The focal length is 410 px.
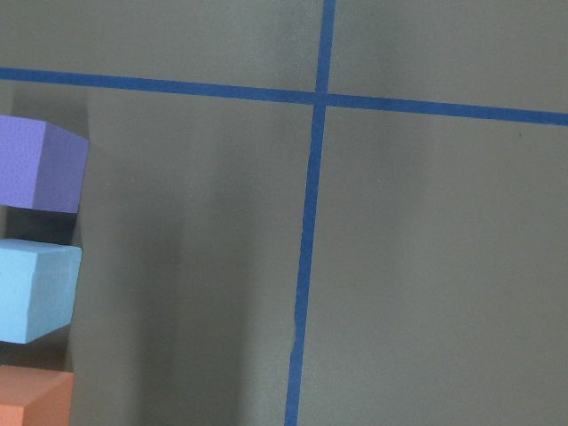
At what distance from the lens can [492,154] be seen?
33.7cm

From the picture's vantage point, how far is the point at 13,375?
315 millimetres

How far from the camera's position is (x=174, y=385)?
33.2cm

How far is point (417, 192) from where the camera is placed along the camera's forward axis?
0.337 meters

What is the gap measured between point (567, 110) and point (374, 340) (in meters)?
0.249

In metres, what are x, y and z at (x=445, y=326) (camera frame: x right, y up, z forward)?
(0.130, -0.093, 0.332)

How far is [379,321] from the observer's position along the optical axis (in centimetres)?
33.3

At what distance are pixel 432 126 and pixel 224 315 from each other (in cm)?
23.1

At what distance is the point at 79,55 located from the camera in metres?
0.344

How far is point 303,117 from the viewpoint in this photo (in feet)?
1.116

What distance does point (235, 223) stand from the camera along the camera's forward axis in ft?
1.106

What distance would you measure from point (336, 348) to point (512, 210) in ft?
0.599

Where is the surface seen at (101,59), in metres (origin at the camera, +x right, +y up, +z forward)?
(-0.154, 0.128, 0.344)

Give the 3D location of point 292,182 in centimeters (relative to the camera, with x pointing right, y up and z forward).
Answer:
(0.7, 2.4, 33.8)

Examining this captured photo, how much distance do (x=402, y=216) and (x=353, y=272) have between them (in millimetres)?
61

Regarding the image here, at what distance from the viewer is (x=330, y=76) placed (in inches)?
13.44

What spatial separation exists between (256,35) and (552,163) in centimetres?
26.7

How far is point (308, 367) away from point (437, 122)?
0.228 m
